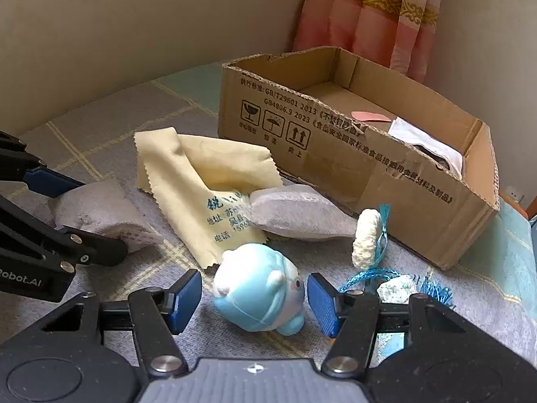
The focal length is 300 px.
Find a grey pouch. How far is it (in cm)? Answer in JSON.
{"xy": [293, 210], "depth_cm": 19.2}
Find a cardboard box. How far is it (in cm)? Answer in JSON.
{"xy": [293, 104], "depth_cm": 21.7}
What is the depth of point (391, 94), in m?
0.378
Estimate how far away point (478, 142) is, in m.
0.308
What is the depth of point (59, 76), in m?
0.273
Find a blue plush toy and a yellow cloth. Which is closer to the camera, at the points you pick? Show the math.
Blue plush toy: pixel (257, 290), depth ≈ 12.7 cm
Yellow cloth: pixel (199, 180), depth ≈ 19.2 cm
Compare the depths: 12.7 < 19.2
Answer: blue plush toy
